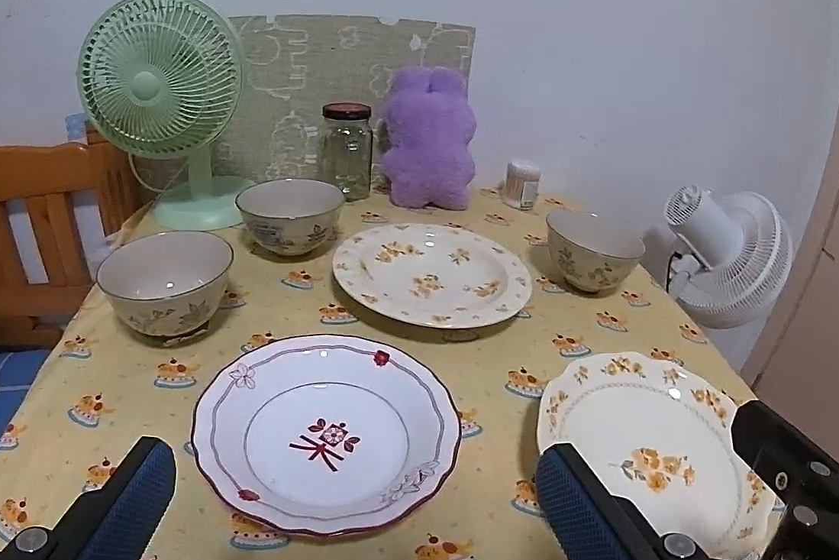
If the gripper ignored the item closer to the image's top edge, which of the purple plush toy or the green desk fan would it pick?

the purple plush toy

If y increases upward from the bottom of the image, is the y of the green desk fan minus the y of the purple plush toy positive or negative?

positive

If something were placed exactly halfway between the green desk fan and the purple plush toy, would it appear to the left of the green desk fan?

no

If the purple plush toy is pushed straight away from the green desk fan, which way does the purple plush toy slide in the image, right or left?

right

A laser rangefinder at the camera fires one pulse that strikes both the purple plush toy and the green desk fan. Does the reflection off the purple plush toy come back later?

yes

